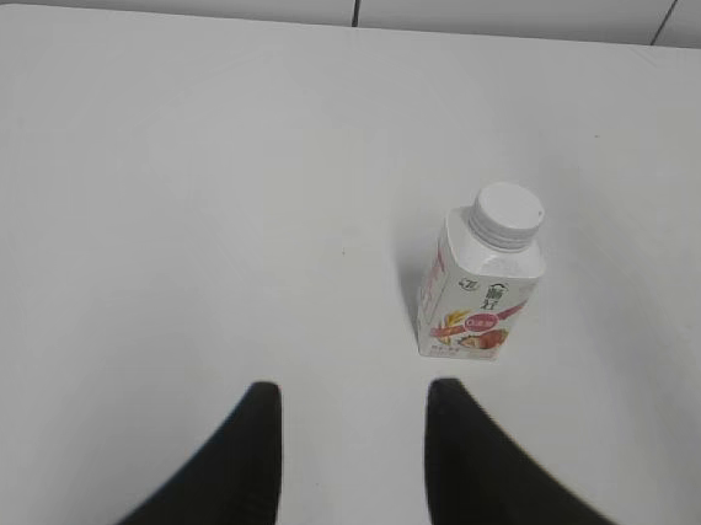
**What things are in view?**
A small white bottle, a white tabletop and two dark gripper fingers

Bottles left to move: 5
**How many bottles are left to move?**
5 bottles

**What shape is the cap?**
Round, like a short cylinder

**So which is further, pixel 595,159 or the bottle seen at 480,294?**
Of pixel 595,159 and the bottle seen at 480,294, the more remote from the camera is pixel 595,159.

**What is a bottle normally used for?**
It is used to hold and pour liquids, such as drinks.

